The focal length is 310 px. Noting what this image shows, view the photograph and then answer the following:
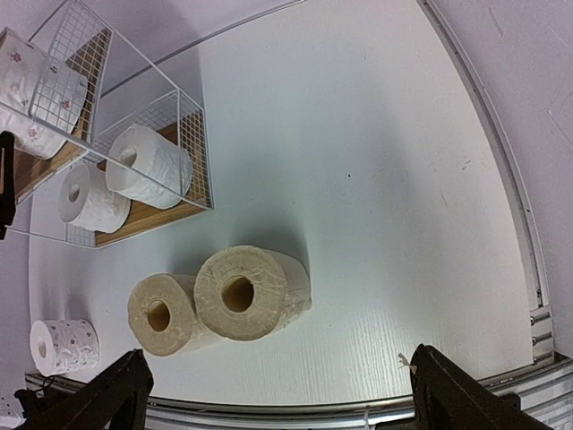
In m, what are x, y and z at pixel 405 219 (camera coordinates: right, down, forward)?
(0.164, 0.004, 0.382)

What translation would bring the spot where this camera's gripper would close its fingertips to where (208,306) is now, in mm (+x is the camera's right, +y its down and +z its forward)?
(-82, 52, 242)

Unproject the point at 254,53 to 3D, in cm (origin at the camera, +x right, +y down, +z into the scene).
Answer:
(-4.9, -30.8, 52.7)

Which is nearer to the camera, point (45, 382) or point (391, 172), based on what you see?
point (391, 172)

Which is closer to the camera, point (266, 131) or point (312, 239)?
point (312, 239)

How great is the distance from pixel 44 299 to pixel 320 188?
747 mm

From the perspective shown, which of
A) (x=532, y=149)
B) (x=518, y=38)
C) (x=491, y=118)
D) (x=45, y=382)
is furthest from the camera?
(x=45, y=382)

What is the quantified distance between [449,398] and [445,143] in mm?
394

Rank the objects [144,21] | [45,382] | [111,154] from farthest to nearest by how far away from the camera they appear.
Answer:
[45,382] > [144,21] > [111,154]

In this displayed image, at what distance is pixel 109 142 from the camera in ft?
2.04

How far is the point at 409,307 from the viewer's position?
0.36 meters

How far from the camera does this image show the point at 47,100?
0.23 m

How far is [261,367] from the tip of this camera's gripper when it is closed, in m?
0.36

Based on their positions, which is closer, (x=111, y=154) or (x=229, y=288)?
(x=229, y=288)

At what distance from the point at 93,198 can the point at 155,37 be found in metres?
0.39

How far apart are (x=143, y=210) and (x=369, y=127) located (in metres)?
0.41

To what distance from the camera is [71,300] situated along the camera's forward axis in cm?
57.7

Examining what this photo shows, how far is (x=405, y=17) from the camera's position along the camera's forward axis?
1.439ft

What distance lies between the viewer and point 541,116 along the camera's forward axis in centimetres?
26.4

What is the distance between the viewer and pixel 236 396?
1.343 ft

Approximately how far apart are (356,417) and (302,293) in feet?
0.62

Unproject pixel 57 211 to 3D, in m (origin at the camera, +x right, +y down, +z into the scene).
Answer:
(-0.577, -0.010, 0.655)

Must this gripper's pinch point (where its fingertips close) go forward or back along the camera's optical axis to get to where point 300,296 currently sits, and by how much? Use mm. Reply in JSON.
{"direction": "forward", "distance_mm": 261}

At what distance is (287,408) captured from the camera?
0.38 m

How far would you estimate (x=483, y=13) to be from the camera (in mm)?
301

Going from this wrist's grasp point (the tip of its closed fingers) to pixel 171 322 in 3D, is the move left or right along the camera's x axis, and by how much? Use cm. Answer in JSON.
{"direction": "left", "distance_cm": 13.4}

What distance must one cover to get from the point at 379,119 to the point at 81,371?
2.541ft
